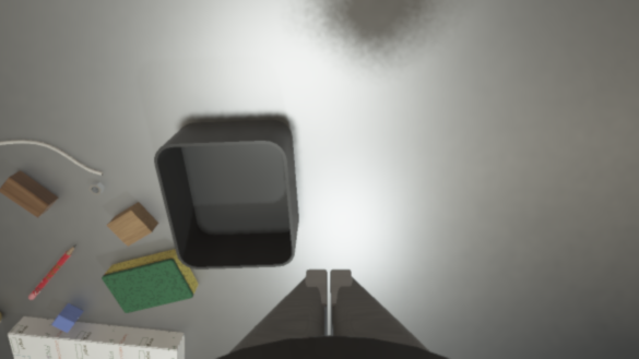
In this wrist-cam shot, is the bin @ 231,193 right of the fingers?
No
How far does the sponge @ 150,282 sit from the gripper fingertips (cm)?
41.8 cm
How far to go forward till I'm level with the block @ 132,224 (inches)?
11.1 in
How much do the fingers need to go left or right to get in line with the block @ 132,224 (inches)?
Left 8.8 in
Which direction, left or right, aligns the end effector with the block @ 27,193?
Left
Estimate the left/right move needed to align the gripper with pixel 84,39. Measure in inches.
Left 9.4 in
